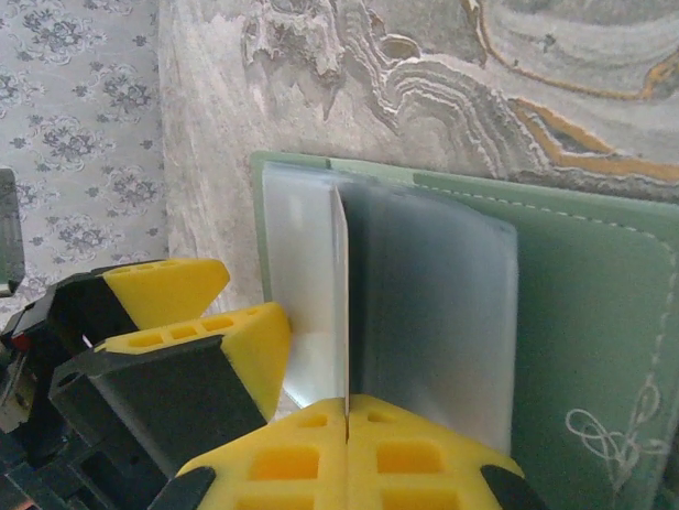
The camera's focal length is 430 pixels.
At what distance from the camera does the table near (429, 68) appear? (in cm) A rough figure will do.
It's roughly 10 centimetres from the lens.
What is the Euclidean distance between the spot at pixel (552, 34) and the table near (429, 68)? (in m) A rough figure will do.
approx 0.03 metres
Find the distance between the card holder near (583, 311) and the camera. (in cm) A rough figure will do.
About 7 centimetres from the camera.
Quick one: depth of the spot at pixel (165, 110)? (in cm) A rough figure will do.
Roughly 44 centimetres from the viewpoint.
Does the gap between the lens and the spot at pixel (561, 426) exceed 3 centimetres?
yes
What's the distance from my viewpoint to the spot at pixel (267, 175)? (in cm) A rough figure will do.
Its depth is about 16 centimetres.
